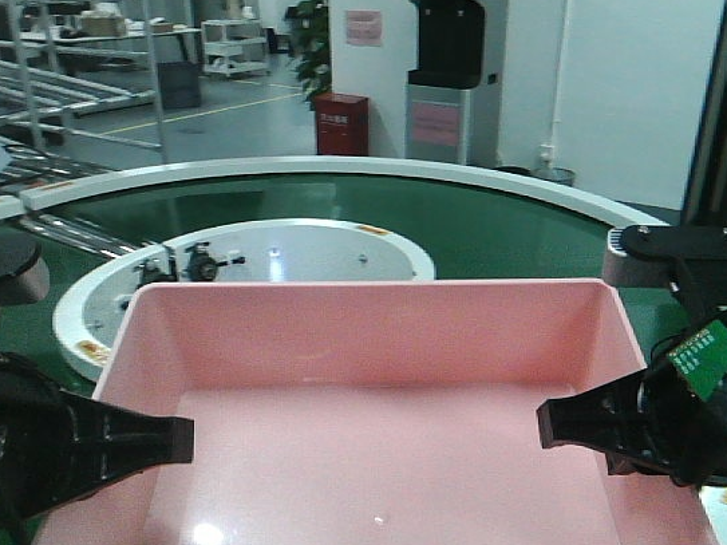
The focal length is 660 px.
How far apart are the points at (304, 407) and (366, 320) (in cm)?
8.5
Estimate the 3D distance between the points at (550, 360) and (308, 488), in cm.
19.9
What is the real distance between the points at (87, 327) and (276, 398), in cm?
66.9
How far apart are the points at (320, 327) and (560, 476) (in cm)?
19.6
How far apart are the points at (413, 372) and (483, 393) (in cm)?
5.7
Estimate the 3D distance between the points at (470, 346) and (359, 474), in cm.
12.1
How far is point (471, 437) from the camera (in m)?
0.47
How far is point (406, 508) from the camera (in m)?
0.43
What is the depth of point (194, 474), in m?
0.45
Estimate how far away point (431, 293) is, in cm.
45.1
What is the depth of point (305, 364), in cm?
48.7
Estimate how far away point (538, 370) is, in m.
0.50
